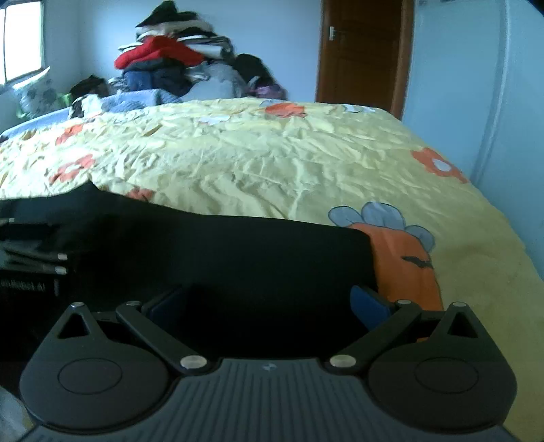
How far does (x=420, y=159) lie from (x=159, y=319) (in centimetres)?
37.9

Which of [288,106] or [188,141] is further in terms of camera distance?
[288,106]

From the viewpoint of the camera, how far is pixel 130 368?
0.049 metres

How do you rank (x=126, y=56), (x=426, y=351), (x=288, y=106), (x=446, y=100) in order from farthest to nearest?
(x=126, y=56)
(x=446, y=100)
(x=288, y=106)
(x=426, y=351)

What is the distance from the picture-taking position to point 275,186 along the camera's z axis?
0.260 meters

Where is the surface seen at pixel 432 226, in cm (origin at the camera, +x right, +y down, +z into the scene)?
(15.7, -0.1, 21.1)

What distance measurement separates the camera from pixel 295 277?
0.508 feet

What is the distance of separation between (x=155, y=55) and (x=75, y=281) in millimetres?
1867

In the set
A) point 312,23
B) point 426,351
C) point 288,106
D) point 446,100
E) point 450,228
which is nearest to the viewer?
point 426,351

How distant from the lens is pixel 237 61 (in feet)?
6.282

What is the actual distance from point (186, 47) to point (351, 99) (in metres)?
1.561

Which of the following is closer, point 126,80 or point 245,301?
point 245,301

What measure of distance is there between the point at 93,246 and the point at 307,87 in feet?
8.042

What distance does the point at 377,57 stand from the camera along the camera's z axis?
1.846 meters

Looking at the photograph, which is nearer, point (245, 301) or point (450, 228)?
point (245, 301)

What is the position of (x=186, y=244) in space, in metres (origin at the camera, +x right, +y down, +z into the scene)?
(-0.060, 0.012, 0.176)

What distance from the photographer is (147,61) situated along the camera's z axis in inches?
54.02

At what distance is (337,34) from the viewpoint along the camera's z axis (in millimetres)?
1753

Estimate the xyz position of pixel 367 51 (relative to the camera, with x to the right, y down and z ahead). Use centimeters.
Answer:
(90.1, -165.0, 181.8)

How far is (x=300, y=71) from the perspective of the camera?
6.751 ft

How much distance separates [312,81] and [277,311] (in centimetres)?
247.7

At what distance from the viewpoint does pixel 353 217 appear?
0.219 metres

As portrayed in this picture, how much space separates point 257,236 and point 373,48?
2530 millimetres
